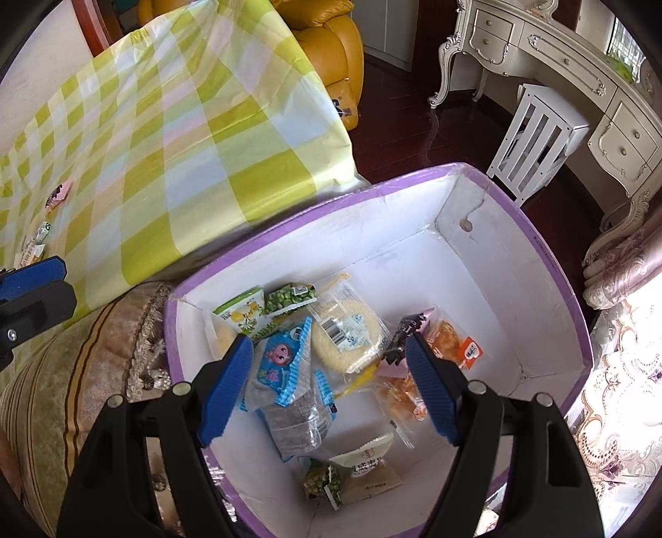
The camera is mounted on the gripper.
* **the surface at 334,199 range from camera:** 7.7 in.
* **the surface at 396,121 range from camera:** 43.8 in.
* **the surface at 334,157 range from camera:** 7.2 in.
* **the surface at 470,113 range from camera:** 46.3 in.
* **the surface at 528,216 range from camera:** 33.4 in.
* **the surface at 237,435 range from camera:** 7.1 in.
